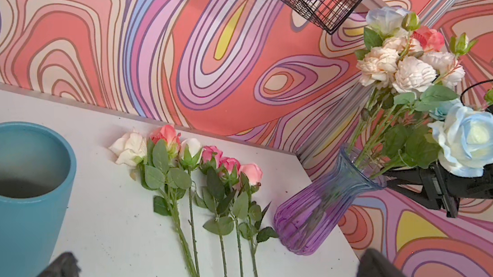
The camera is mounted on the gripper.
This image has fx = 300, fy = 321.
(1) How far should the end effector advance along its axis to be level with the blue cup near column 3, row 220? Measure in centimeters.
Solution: 8.1 cm.
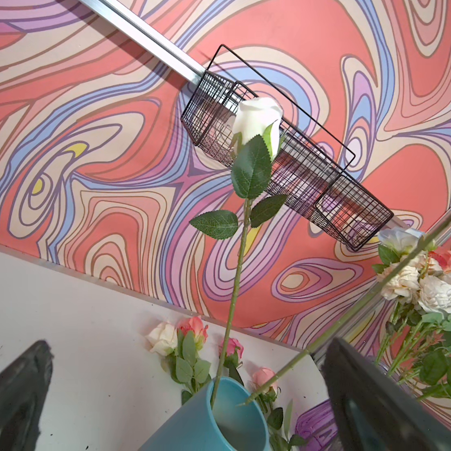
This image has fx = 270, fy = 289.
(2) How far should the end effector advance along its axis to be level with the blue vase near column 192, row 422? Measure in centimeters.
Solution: 7.9 cm.
